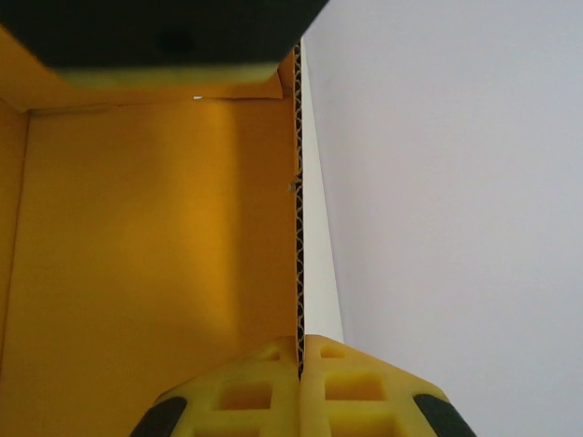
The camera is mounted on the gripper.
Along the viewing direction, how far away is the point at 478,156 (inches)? 16.0
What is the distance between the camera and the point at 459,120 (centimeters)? 41.0
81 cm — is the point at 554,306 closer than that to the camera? Yes
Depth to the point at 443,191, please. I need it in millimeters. 427
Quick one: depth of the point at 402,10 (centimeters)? 41.6
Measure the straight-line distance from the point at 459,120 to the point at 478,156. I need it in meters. 0.047
